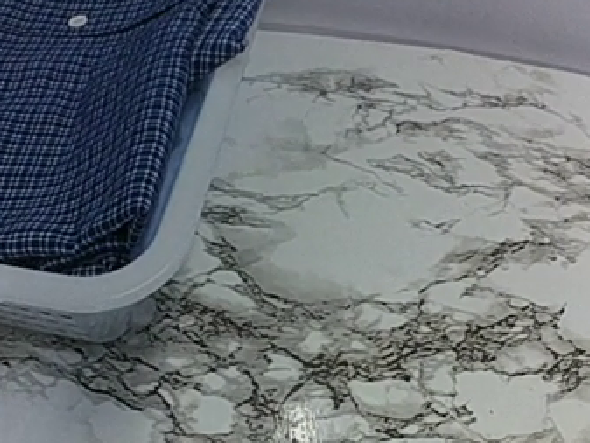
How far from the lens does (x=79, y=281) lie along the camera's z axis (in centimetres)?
19.4

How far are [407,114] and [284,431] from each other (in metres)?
0.269

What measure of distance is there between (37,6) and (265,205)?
204 mm

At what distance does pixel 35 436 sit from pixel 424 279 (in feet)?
0.766

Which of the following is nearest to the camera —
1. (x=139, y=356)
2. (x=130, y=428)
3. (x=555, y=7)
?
(x=130, y=428)

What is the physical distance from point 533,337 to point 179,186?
0.749 feet

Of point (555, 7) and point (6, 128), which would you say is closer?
point (6, 128)

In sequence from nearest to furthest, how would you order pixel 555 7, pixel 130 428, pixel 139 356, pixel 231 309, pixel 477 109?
pixel 130 428 → pixel 139 356 → pixel 231 309 → pixel 477 109 → pixel 555 7

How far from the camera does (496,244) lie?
37.3 centimetres

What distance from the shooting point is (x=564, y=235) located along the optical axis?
388 mm

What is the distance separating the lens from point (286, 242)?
1.149 feet

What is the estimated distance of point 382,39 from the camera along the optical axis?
0.526m

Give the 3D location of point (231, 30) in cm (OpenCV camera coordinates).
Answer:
(-3.1, -9.1, 27.2)

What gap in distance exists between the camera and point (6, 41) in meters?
0.335

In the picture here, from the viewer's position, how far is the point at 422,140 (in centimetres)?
42.9

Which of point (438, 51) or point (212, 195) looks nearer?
point (212, 195)

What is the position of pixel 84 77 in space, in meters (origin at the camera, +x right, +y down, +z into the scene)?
(-0.122, -0.083, 0.322)

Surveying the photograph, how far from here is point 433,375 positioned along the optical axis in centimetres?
30.5

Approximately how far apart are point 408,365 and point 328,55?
281 millimetres

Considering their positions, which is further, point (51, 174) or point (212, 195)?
point (212, 195)

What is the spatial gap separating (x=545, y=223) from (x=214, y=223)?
0.229m

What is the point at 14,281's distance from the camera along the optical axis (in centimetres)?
19.0

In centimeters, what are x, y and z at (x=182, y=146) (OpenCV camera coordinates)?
(-5.3, -3.5, 27.3)
